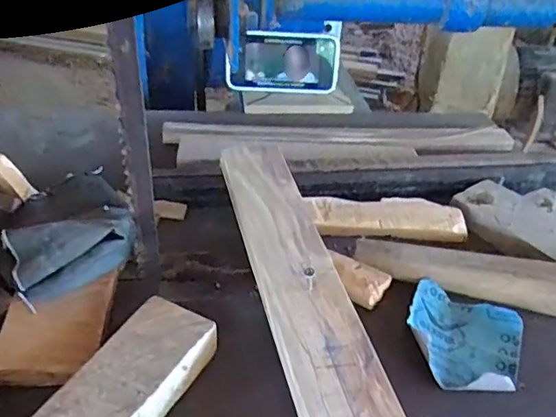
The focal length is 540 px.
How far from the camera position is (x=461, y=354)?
41.0 centimetres

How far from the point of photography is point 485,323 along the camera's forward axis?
436 mm

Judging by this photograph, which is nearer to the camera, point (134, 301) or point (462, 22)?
point (462, 22)

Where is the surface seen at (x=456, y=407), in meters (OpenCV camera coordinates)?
(0.125, 0.139, 0.374)

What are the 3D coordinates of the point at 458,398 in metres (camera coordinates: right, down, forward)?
(0.128, 0.135, 0.380)

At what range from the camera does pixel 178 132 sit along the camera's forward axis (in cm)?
62.1

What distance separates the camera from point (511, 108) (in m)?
1.42

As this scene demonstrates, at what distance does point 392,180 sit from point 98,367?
35.1 centimetres

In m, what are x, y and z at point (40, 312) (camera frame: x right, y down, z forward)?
(-0.170, 0.075, 0.384)

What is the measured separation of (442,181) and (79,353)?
393mm

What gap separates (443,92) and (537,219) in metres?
0.81

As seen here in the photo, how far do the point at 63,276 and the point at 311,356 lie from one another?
0.607ft

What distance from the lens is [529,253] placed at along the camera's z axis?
498 millimetres

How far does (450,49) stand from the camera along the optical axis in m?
1.21

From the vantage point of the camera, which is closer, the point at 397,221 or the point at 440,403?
the point at 440,403

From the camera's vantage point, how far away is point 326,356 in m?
0.35

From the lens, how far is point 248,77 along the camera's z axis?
0.74 meters

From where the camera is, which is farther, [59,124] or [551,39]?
[551,39]

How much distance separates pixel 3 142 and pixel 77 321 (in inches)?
12.87

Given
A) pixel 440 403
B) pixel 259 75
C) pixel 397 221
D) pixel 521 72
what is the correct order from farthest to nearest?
pixel 521 72 > pixel 259 75 > pixel 397 221 > pixel 440 403

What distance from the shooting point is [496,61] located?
121.1 cm

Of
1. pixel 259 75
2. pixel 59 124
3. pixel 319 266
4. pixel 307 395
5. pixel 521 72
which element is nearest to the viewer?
pixel 307 395

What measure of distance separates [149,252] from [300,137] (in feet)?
0.90
